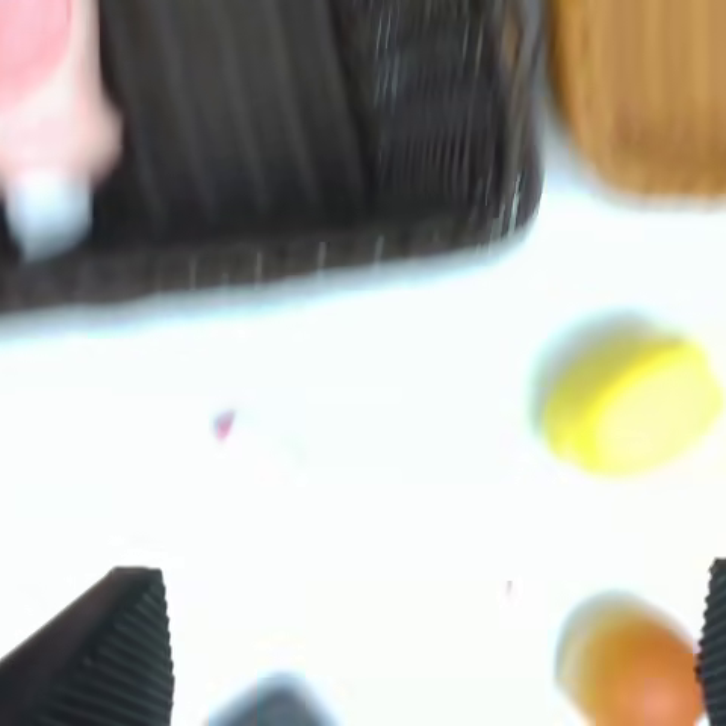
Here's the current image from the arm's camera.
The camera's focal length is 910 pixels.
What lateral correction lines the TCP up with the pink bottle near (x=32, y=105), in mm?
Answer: Maybe 137 millimetres to the left.
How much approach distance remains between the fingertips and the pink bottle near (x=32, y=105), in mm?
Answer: About 241 millimetres along the axis.
